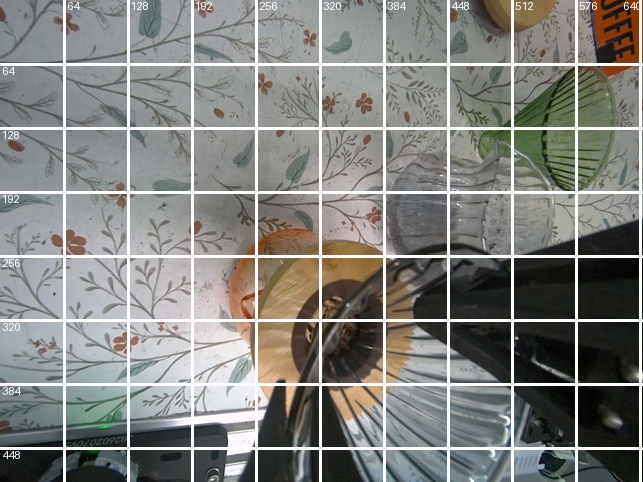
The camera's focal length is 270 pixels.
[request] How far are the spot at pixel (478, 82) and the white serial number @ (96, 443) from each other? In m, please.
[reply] 0.465 meters
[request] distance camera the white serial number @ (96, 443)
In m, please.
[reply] Estimated at 0.192 meters.
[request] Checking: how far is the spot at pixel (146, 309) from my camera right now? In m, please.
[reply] The depth is 0.198 meters.
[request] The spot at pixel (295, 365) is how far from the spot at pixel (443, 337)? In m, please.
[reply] I'd say 0.073 meters.
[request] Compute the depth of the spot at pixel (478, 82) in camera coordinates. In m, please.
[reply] I'd say 0.302 meters.
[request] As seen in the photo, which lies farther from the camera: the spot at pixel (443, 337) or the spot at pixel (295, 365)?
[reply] My answer is the spot at pixel (295, 365).
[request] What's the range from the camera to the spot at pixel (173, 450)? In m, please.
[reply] It's about 0.210 meters away.
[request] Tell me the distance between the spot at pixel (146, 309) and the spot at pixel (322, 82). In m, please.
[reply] 0.225 meters
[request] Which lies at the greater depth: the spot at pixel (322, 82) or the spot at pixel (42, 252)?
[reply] Looks like the spot at pixel (322, 82).
